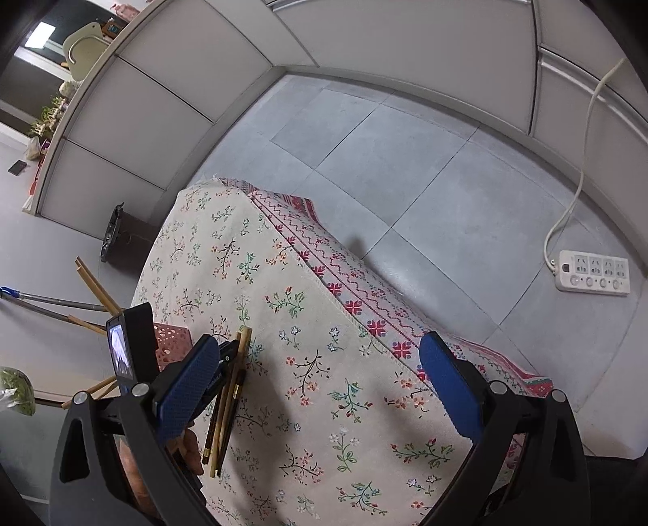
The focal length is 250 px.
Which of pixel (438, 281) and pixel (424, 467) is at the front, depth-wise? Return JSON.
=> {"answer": "pixel (424, 467)"}
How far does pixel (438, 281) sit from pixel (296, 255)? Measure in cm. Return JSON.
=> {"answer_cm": 30.8}
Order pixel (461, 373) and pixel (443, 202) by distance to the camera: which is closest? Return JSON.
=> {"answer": "pixel (461, 373)"}
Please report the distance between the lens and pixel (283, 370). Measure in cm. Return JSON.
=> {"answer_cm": 24.5}
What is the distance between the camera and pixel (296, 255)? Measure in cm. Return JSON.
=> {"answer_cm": 26.8}
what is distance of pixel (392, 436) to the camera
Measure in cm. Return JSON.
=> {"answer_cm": 17.3}
